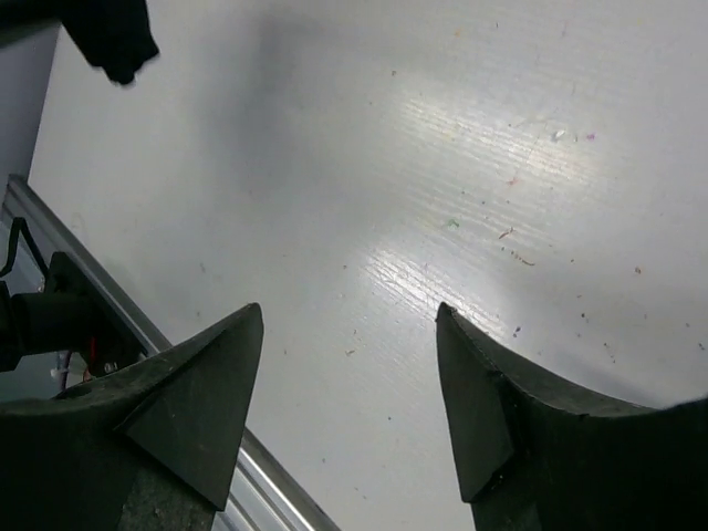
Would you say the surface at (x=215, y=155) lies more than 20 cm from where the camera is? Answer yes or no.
yes
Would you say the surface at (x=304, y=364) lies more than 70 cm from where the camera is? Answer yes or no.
no
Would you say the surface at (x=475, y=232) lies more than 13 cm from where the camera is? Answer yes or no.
yes
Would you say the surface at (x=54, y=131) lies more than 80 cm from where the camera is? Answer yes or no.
no
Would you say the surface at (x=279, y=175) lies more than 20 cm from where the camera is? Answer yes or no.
yes
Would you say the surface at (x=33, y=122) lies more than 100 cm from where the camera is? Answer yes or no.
no
